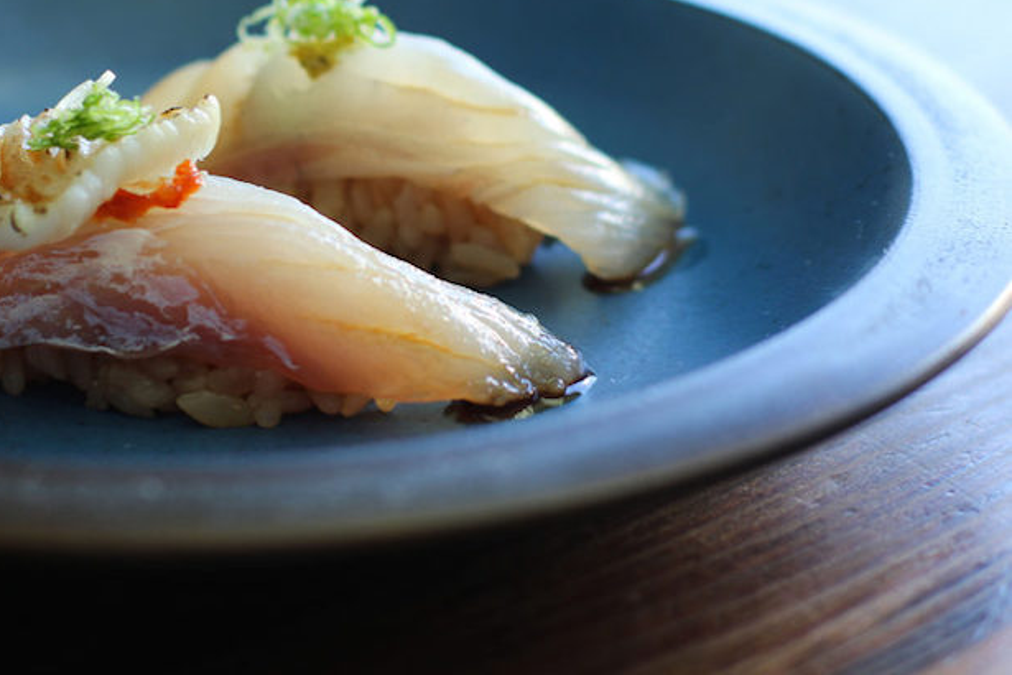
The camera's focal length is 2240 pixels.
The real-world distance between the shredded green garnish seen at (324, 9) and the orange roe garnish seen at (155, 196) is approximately 44 millimeters.
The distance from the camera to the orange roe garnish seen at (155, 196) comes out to 248 millimeters.
